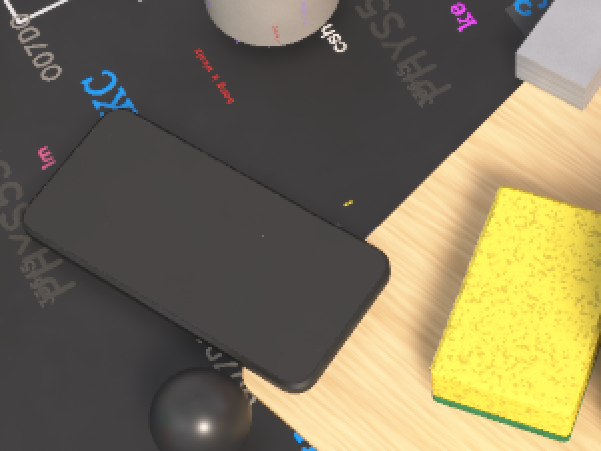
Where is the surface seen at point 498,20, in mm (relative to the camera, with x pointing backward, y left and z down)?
(-772, -88, -91)

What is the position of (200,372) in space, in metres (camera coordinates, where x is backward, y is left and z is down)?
(-0.666, 0.038, 0.056)

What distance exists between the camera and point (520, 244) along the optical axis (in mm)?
681

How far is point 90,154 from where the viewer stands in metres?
0.746

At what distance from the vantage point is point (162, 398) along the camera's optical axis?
0.662 meters

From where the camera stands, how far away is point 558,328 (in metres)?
0.663

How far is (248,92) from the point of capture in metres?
0.766

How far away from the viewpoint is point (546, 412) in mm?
652

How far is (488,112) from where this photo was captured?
0.750 m

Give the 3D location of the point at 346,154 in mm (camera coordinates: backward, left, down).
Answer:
(-747, -20, -30)

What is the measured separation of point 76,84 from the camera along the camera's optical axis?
77.6 cm

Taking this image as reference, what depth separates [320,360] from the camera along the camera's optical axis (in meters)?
0.691
